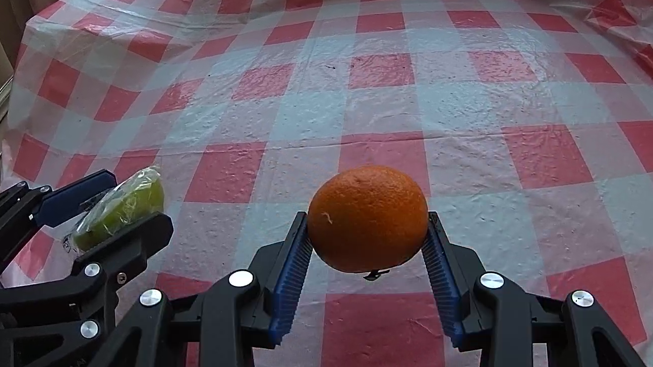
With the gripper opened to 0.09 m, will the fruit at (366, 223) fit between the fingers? Yep.
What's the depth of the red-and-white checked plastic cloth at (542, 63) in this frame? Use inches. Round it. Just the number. 10
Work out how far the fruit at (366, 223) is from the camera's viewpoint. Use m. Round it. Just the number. 0.09
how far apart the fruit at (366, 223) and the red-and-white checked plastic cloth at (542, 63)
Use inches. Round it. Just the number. 10
